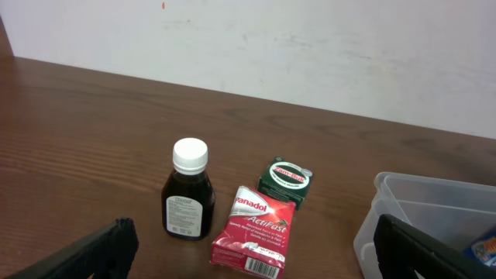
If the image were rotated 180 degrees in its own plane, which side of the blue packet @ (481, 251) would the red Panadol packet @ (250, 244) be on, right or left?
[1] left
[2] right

[2]

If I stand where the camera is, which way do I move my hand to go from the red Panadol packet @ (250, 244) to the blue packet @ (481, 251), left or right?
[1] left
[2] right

[2]

